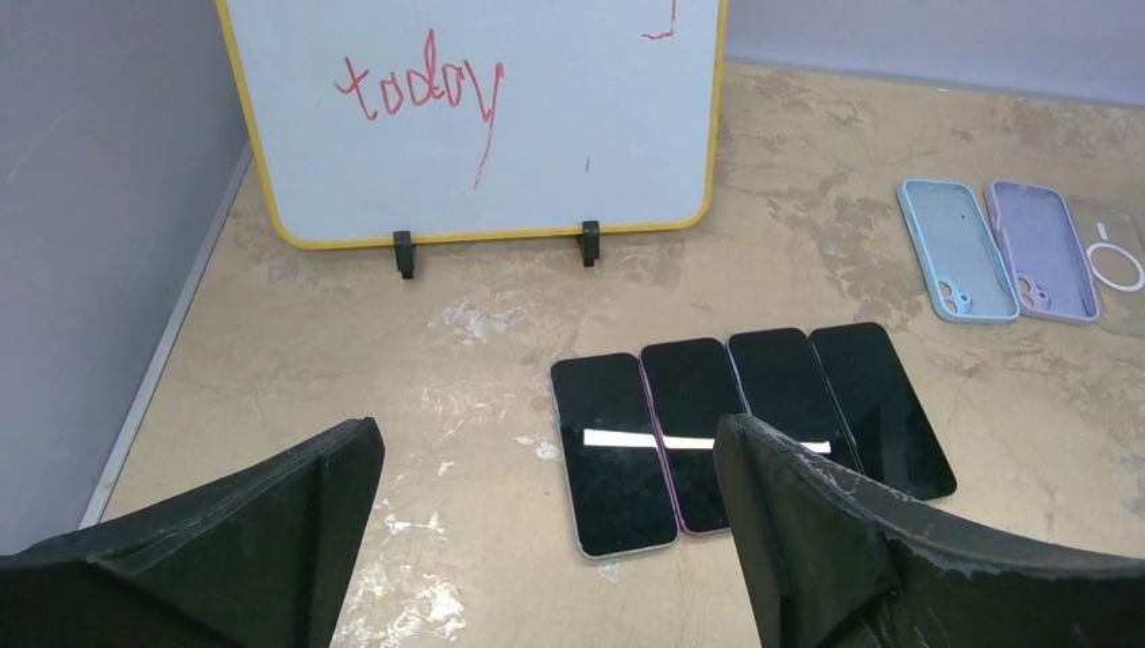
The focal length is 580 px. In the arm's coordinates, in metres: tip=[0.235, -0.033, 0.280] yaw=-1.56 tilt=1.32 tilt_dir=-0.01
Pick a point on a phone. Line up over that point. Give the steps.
Phone: at (613, 469)
Going straight down, the gripper lands at: (538, 556)
Error right in the picture ≈ 0.051 m
Error up in the picture ≈ 0.058 m
Picture right, in the arm's axes = (cos(yaw), sin(yaw)) = (cos(-1.56), sin(-1.56)) = (0.011, -1.000)
Picture up, in the arm's axes = (-sin(yaw), cos(yaw)) = (1.000, 0.011)
Move = error right × picture right + error up × picture up = 0.051 × (0.011, -1.000) + 0.058 × (1.000, 0.011) = (0.059, -0.050) m
New position = tip + move = (0.235, -0.033) + (0.059, -0.050) = (0.294, -0.083) m
Length of the move = √(0.059² + (-0.050)²) = 0.077 m
Already lined up (within 0.02 m)? 0.077 ≥ 0.02, so no
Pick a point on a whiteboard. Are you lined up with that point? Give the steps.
Whiteboard: at (470, 120)
Going straight down, the gripper lands at: (538, 556)
Error right in the picture ≈ -0.062 m
Error up in the picture ≈ 0.289 m
Picture right, in the arm's axes = (cos(yaw), sin(yaw)) = (cos(-1.56), sin(-1.56)) = (0.011, -1.000)
Picture up, in the arm's axes = (-sin(yaw), cos(yaw)) = (1.000, 0.011)
Move = error right × picture right + error up × picture up = -0.062 × (0.011, -1.000) + 0.289 × (1.000, 0.011) = (0.288, 0.065) m
New position = tip + move = (0.235, -0.033) + (0.288, 0.065) = (0.523, 0.032) m
Length of the move = √(0.288² + 0.065²) = 0.295 m
Lined up (within 0.02 m)? 0.295 ≥ 0.02, so no
